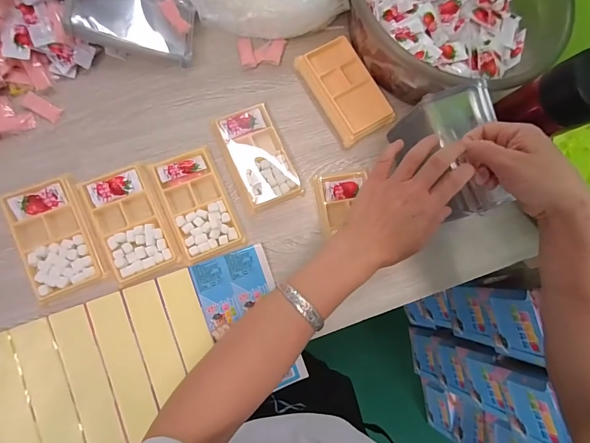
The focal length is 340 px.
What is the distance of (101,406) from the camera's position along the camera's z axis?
1.209 ft

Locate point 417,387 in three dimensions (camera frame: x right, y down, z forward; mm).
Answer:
(395, 539, 1109)

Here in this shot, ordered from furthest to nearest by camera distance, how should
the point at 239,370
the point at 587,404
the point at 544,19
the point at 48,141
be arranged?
1. the point at 544,19
2. the point at 48,141
3. the point at 587,404
4. the point at 239,370

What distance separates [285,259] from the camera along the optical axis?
0.435 meters

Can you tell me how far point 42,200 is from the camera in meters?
0.388

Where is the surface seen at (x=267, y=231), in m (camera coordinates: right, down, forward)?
(-0.036, 0.013, 0.440)

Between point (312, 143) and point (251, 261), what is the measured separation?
18.2 centimetres

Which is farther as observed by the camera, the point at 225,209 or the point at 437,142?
the point at 225,209

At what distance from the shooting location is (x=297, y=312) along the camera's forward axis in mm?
303

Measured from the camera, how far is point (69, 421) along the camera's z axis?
360mm

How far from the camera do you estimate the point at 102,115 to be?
16.95 inches

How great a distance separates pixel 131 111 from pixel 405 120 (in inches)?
13.74

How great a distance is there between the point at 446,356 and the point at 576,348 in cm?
67.5

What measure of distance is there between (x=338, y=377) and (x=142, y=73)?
0.477 meters

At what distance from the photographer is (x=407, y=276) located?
453 millimetres

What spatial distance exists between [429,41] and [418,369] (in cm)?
97.1

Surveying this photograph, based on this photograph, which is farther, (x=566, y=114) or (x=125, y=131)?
(x=125, y=131)

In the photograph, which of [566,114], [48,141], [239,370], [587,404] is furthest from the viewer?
[48,141]

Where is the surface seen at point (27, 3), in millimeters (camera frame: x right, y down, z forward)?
(-316, -257, 397)

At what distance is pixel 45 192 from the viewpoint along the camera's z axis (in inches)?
15.36

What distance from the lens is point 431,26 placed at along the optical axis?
46.8cm

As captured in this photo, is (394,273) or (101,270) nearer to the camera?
(101,270)

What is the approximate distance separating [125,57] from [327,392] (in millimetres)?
509
